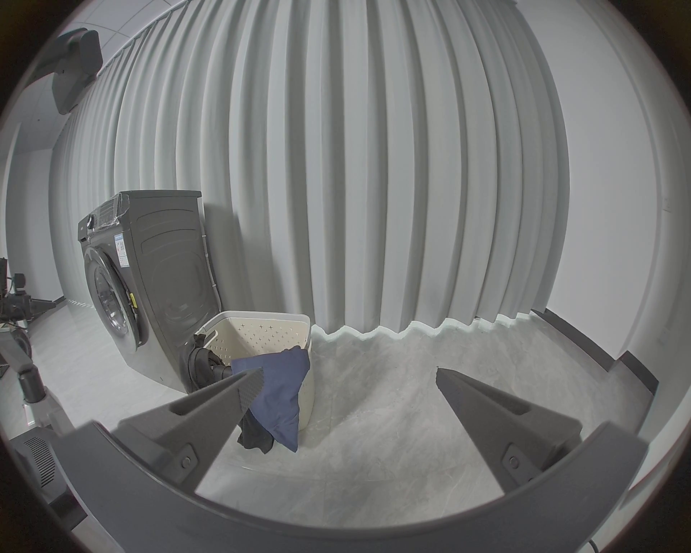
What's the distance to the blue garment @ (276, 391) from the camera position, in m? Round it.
0.36
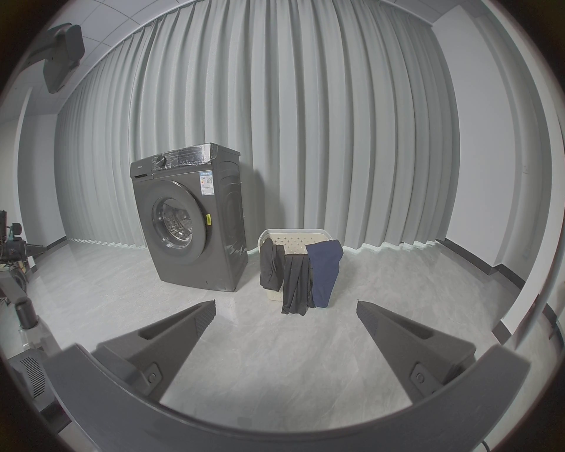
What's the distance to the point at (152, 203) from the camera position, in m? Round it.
0.68
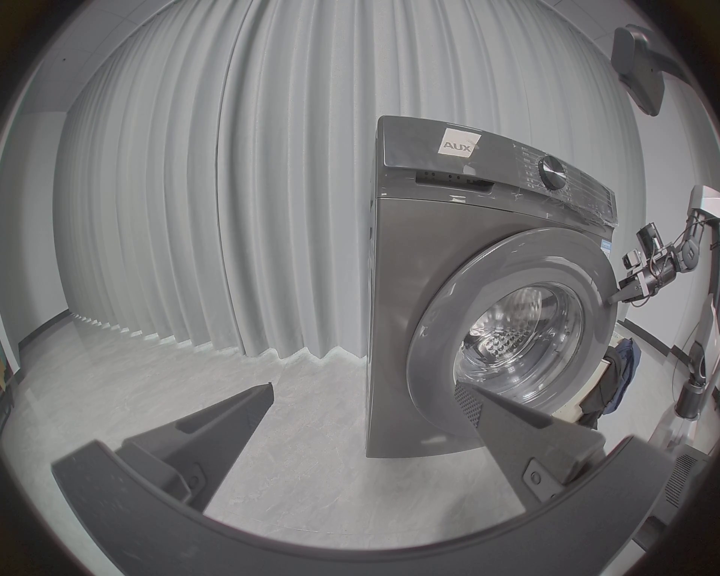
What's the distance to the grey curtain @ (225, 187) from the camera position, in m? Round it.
0.65
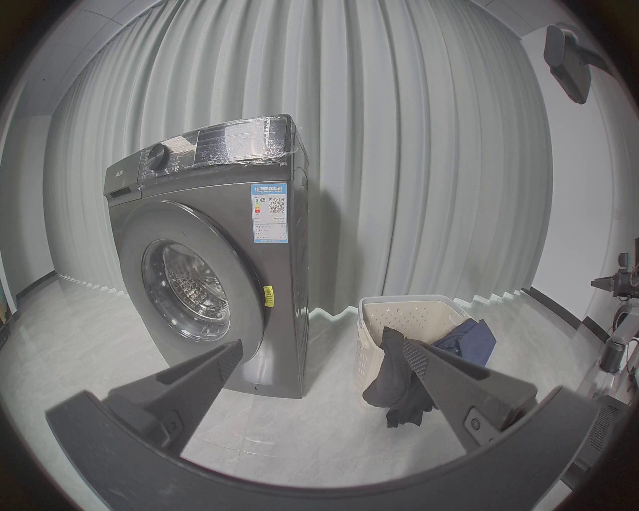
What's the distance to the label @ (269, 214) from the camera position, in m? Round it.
0.30
